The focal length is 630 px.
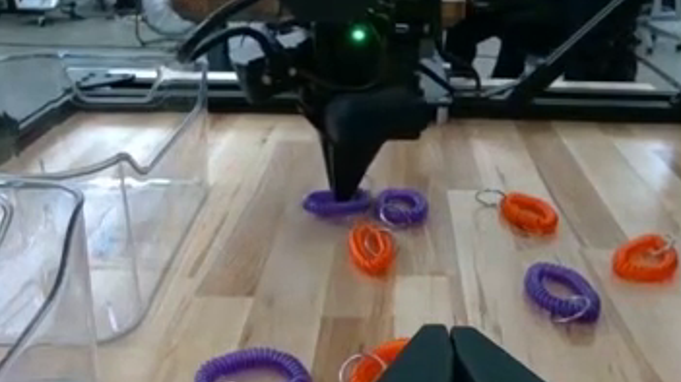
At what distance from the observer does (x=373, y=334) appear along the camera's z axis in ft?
1.149

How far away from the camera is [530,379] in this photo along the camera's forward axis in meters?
0.080

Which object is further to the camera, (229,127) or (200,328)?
(229,127)

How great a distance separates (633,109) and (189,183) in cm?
48.6

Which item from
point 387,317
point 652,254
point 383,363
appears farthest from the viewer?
point 652,254

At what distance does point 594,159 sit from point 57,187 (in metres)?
0.479

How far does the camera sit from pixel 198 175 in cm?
56.5

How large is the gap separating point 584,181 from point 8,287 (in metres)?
0.448

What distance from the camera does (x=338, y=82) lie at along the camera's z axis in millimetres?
441

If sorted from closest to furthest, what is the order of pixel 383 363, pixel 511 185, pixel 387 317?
pixel 383 363 → pixel 387 317 → pixel 511 185

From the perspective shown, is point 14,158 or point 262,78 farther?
point 14,158

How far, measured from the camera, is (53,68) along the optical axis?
2.266ft

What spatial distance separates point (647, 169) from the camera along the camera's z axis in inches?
22.48

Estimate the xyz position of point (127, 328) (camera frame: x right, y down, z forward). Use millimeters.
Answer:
(-119, 78, 360)

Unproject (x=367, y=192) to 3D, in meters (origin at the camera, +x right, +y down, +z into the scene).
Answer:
(0.023, 0.002, 0.509)

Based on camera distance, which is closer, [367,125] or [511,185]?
[367,125]

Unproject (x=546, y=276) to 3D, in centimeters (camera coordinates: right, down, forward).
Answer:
(13.4, 5.5, 39.5)

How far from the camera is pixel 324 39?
1.410 feet

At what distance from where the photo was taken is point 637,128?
0.676 metres

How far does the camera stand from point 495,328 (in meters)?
0.350

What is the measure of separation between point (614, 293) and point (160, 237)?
315 millimetres

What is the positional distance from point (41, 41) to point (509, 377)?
4.586 metres

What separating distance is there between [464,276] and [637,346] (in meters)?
0.116
